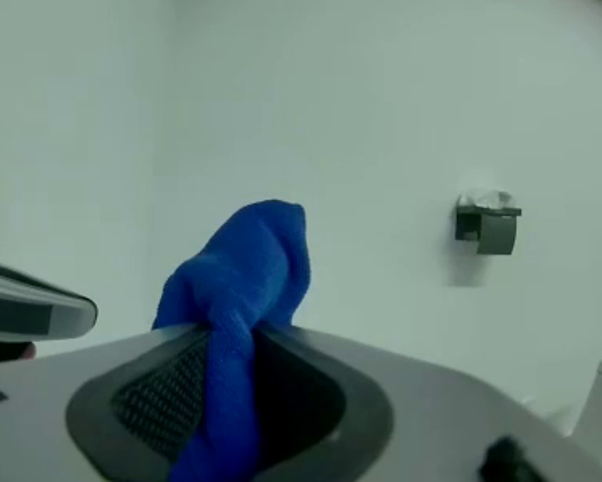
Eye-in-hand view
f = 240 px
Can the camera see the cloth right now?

yes

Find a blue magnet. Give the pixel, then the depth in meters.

I'd need a view that shows the blue magnet, and this one doesn't.

